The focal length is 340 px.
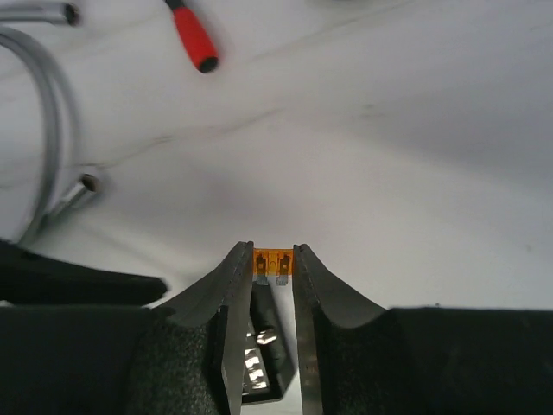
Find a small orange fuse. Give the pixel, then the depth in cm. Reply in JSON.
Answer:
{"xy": [273, 262], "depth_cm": 14.7}

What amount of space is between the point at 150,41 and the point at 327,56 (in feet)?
0.558

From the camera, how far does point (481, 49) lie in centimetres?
22.7

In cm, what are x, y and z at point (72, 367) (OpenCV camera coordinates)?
(-1.9, 1.4, 3.0)

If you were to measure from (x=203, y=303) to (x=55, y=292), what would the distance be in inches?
6.33

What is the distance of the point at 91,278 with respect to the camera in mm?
201

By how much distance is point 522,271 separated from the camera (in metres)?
0.223

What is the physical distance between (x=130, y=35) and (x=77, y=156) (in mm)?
131

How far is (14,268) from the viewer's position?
18.0cm

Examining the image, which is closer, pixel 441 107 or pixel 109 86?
pixel 441 107

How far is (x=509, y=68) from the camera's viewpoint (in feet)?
0.729

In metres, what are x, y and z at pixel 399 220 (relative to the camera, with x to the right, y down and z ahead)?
(0.088, 0.008, 0.247)

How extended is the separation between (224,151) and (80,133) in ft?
0.548

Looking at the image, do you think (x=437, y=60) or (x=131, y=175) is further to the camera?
(x=131, y=175)

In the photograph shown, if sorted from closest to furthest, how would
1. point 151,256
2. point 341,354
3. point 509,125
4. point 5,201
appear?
point 341,354
point 509,125
point 151,256
point 5,201

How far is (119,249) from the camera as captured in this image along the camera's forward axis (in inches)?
12.97

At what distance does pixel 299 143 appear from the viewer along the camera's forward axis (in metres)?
0.269

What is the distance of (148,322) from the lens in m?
0.041

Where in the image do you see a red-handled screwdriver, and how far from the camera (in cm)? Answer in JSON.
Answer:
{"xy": [192, 35], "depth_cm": 27.8}
